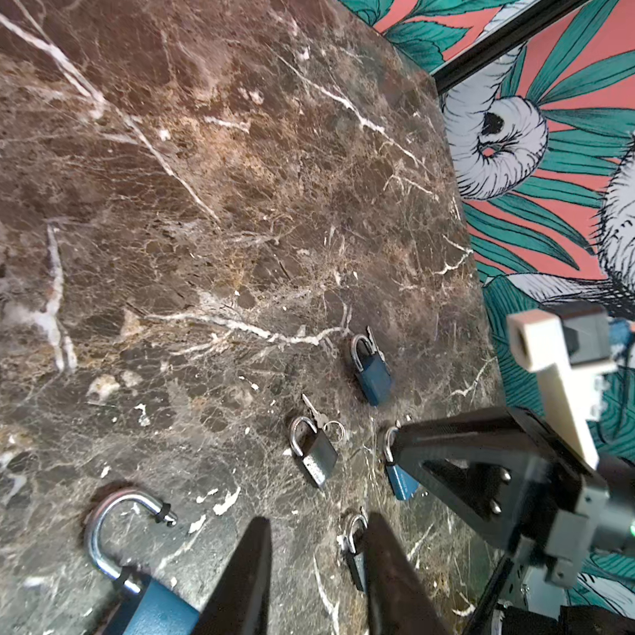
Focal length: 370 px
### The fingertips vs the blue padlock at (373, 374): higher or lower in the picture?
lower

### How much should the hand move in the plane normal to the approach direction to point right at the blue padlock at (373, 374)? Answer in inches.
2.4 inches to the right / 4.5 inches down

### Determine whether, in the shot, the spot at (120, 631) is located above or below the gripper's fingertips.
below

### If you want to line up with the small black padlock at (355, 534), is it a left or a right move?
right

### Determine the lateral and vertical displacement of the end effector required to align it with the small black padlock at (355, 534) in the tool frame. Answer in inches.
1.5 inches to the right / 8.1 inches down

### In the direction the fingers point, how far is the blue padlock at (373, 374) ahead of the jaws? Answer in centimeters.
23.3 centimeters

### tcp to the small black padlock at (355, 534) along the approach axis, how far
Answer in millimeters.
146 millimeters

